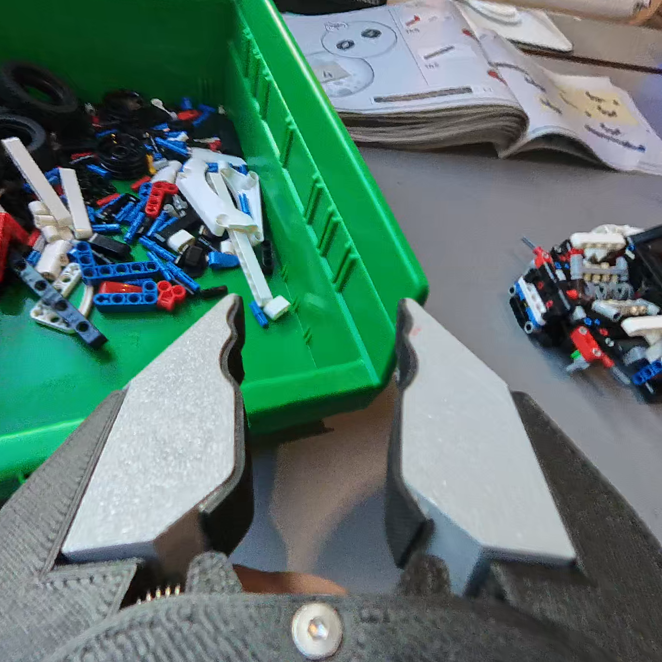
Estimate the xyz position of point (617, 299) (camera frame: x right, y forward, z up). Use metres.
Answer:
(0.197, 0.295, 0.021)

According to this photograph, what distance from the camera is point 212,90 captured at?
32.8cm

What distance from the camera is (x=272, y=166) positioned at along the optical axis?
0.260m

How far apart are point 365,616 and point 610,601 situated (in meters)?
0.034

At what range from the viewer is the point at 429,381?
0.095 meters

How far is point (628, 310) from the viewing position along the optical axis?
28.2cm

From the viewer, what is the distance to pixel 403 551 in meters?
0.076

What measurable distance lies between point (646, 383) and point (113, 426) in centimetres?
32.9

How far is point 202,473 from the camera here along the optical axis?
0.236 feet

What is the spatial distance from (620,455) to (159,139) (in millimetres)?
365

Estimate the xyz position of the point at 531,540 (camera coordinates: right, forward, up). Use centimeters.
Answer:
(3.0, 6.3, -3.2)

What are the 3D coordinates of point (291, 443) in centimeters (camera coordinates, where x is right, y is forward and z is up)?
(-2.1, 21.4, -5.8)

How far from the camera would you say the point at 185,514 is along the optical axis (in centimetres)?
6.5

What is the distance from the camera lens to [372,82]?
1.241 ft

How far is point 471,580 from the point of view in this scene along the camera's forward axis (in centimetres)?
6.4
